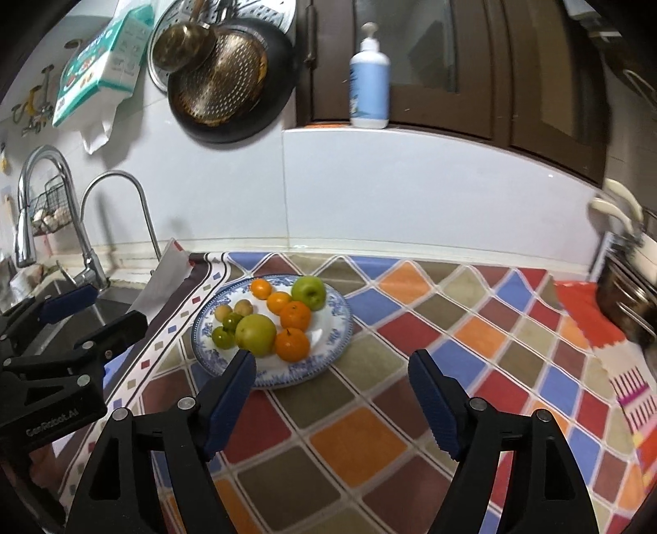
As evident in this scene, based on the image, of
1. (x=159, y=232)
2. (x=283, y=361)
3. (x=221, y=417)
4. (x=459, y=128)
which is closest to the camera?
(x=221, y=417)

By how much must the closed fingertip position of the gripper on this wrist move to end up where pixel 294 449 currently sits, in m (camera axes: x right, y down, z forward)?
(-0.036, 0.116, 0.065)

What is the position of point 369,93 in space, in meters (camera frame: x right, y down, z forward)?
(0.056, -0.280, 0.296)

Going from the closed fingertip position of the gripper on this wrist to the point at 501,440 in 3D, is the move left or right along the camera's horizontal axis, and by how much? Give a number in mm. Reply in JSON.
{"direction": "right", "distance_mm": 48}

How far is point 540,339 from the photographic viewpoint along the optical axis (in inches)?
11.40

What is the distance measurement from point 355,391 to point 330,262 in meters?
0.22

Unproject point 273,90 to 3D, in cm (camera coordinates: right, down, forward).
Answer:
(-8.3, -27.1, 27.4)

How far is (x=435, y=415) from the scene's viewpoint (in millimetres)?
77

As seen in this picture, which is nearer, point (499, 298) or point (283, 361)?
point (283, 361)

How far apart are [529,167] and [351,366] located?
0.44 metres

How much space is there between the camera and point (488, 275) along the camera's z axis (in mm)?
390

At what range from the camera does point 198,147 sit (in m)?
0.35

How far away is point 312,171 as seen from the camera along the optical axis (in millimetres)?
368

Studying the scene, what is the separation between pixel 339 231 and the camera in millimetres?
420

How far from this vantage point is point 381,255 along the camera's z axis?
1.365ft

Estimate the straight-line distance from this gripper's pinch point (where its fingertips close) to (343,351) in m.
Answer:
0.18

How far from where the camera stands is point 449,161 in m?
0.33

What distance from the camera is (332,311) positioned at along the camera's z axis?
1.143 ft

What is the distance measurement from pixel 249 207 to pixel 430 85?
0.40m

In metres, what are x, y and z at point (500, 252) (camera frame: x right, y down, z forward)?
(0.323, -0.058, 0.405)

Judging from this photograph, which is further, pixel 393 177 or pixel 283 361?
pixel 393 177

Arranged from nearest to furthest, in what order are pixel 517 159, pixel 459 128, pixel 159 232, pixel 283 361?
pixel 283 361 → pixel 517 159 → pixel 459 128 → pixel 159 232

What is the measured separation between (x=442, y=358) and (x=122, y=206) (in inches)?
27.09

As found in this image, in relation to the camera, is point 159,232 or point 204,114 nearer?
point 204,114

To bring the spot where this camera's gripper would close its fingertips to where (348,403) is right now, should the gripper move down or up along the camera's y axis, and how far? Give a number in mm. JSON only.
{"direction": "down", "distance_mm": 87}

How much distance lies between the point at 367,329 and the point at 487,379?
0.570 ft

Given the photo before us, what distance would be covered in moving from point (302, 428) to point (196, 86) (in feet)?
1.53
